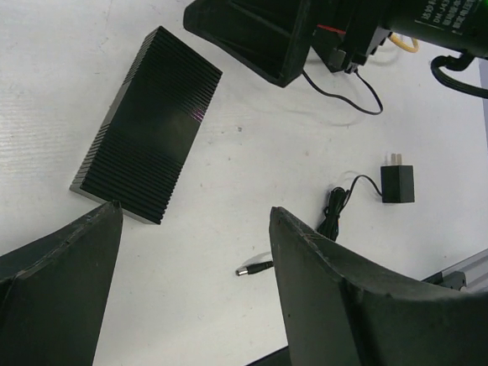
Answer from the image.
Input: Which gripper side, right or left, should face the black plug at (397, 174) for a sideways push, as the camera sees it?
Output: right
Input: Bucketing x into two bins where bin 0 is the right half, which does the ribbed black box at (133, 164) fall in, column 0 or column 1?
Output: column 1
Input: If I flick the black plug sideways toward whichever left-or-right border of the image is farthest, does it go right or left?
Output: left
